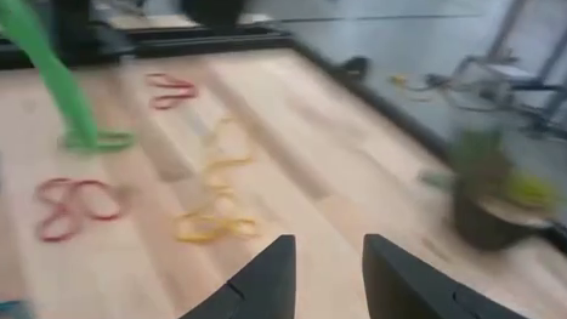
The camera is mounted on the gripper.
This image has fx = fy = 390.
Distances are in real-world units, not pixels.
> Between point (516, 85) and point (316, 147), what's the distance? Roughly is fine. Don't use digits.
Two hundred ninety-eight centimetres
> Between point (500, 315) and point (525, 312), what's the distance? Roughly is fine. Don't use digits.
Thirty-seven centimetres
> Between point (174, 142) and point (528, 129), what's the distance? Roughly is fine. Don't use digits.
Two hundred eighty-eight centimetres
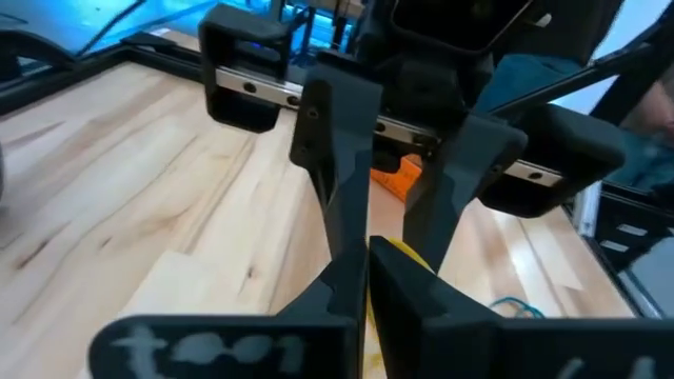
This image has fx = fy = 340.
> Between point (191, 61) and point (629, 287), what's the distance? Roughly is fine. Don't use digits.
Seventy-one centimetres
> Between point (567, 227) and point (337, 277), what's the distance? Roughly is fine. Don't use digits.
Fifty-four centimetres
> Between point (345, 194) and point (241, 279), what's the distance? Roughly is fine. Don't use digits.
Nineteen centimetres
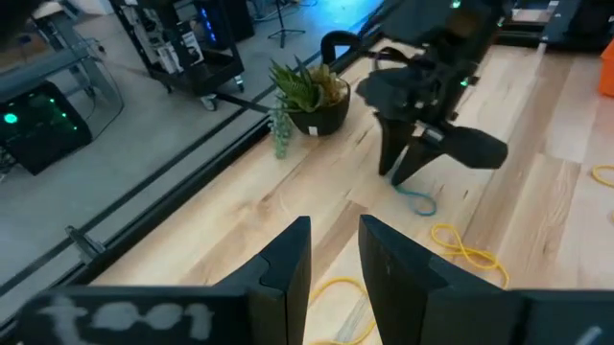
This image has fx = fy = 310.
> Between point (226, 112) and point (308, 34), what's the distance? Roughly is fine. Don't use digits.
One hundred forty-five centimetres
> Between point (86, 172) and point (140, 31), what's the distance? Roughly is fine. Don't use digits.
One hundred twenty-four centimetres
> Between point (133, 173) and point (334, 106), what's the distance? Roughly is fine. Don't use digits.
One hundred ninety-two centimetres
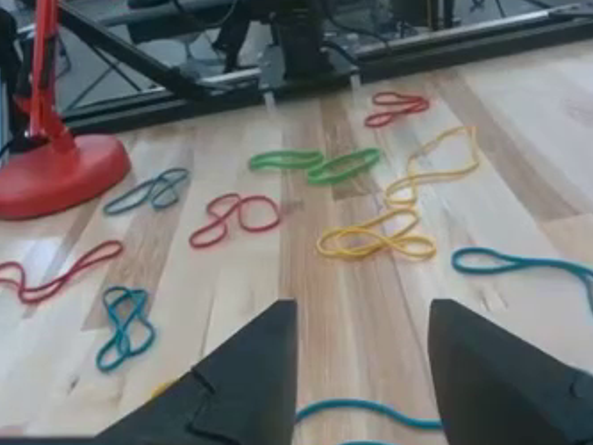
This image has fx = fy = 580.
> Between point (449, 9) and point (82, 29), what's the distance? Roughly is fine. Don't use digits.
One hundred eleven centimetres
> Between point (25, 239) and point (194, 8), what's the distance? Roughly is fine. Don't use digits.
Eighty-two centimetres
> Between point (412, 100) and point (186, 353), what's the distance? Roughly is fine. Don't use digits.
Forty centimetres
